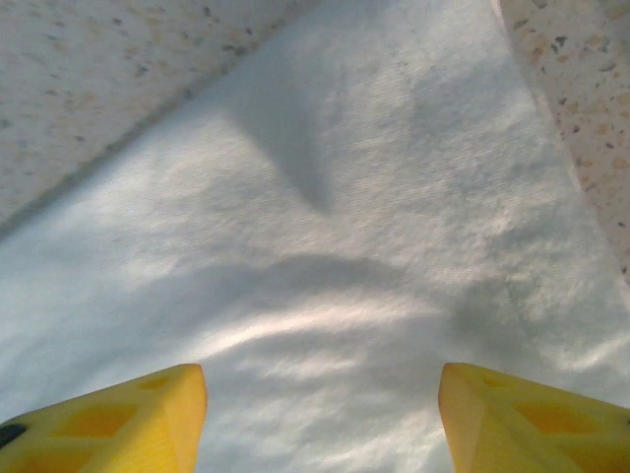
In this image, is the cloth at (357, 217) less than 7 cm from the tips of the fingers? Yes
